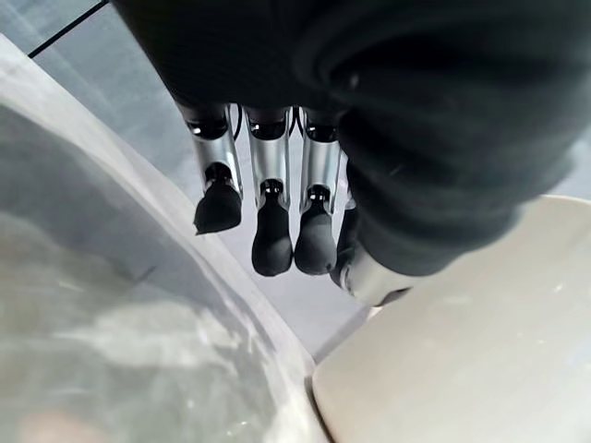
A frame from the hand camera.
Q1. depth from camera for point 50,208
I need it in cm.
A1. That's 7.5 centimetres.

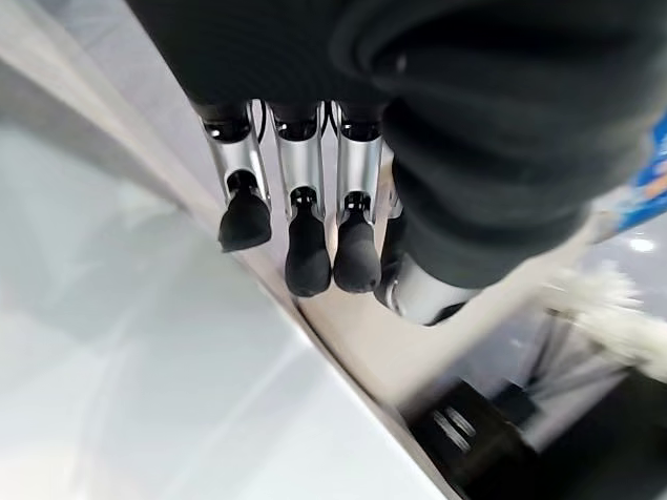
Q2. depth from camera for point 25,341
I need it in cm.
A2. That's 9.9 centimetres.

